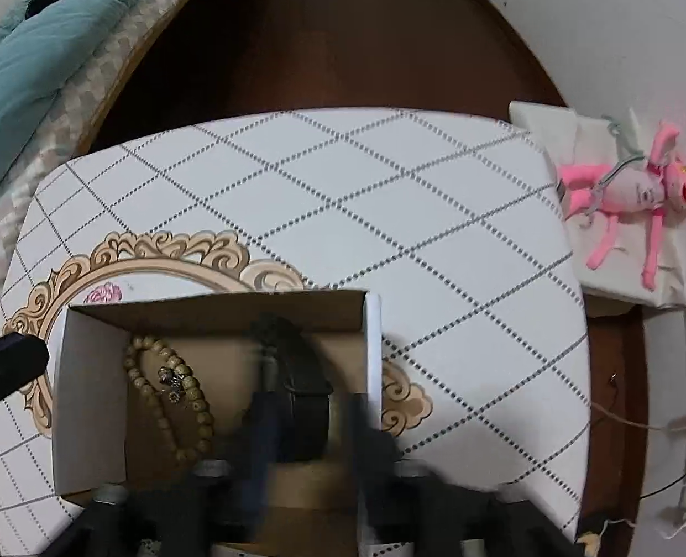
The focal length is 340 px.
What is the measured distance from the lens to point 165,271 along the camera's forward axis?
23.6 centimetres

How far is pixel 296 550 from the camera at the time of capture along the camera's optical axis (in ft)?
0.38

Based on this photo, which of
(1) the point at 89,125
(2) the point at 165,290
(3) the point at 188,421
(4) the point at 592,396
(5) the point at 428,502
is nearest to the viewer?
(5) the point at 428,502

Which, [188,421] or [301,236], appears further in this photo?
[301,236]

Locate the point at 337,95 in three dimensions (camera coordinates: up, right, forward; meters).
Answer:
(0.550, -0.005, 0.916)

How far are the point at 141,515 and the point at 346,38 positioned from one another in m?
1.36

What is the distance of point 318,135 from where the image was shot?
273mm

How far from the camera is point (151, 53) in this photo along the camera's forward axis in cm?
111.6

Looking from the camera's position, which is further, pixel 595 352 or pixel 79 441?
pixel 595 352

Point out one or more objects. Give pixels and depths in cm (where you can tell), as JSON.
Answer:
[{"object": "wooden bead bracelet", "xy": [172, 397]}, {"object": "black band", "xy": [307, 394]}, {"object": "table", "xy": [423, 217], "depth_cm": 24.0}, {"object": "cardboard box", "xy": [92, 383], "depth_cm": 16.6}]

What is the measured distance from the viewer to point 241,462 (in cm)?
7.6

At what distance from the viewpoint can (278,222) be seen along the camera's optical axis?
0.24 metres

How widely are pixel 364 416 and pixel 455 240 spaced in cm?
16.5

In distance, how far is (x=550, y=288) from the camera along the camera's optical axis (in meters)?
0.22

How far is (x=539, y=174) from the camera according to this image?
25.2 cm

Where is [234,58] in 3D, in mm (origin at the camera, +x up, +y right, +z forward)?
(827, -370, 1026)

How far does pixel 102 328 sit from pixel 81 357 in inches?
1.10

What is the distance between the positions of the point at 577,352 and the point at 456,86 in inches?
39.50
